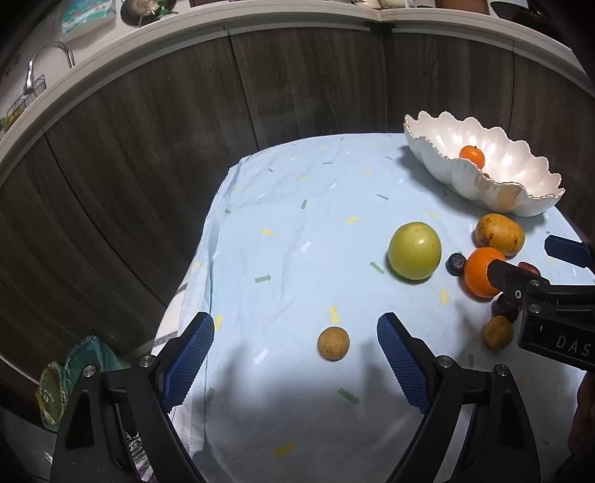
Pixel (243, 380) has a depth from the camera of 0.14 meters.
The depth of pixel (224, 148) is 0.42 meters.
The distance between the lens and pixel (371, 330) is 0.16 meters.
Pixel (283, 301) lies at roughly 0.19 meters from the camera.
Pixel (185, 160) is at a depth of 0.39 meters.
